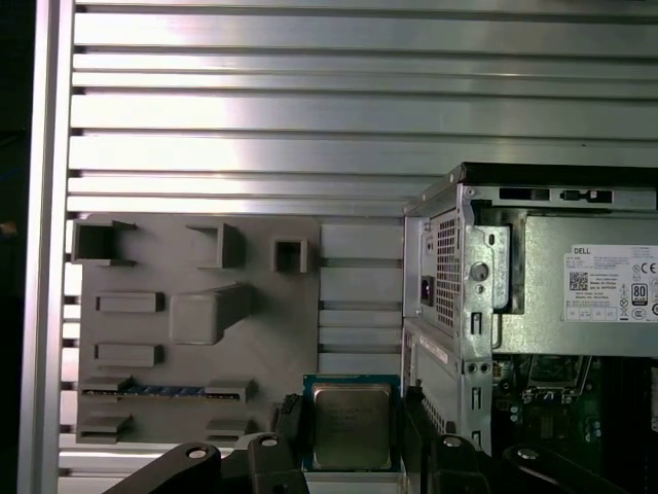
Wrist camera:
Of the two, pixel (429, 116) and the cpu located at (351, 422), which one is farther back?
pixel (429, 116)
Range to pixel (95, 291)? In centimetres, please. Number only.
36.9
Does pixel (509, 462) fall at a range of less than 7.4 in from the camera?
yes
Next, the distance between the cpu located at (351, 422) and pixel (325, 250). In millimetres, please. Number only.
239
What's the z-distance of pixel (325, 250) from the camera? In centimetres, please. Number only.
38.2
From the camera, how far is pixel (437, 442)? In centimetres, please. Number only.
11.1
